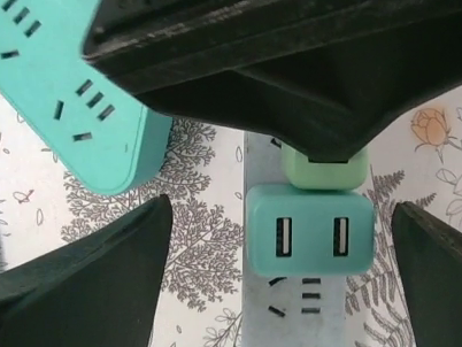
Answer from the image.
Is the pixel column number of the teal plug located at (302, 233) higher than that of the image's centre column? -> yes
Is the pixel column number of the teal plug higher than that of the image's centre column? -> yes
